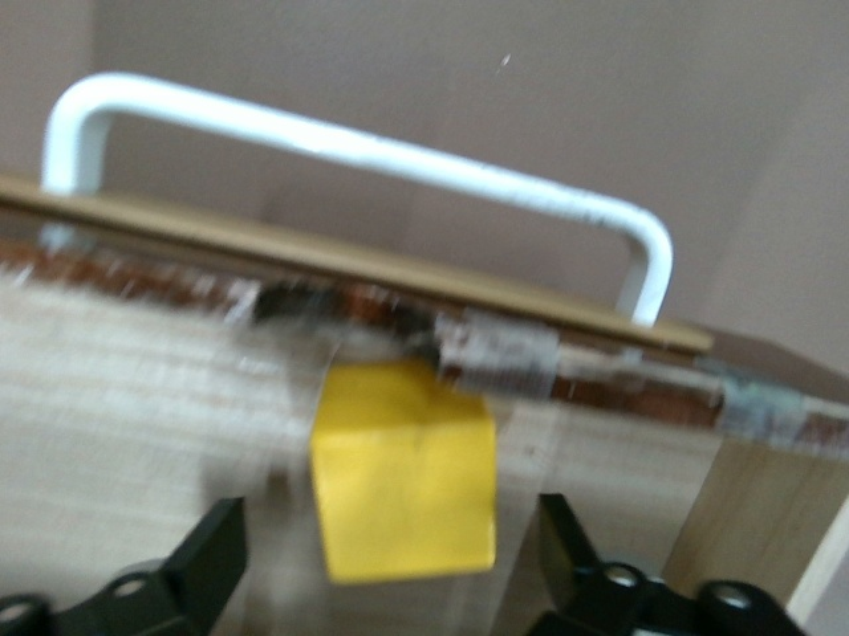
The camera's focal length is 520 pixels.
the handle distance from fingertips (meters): 0.137
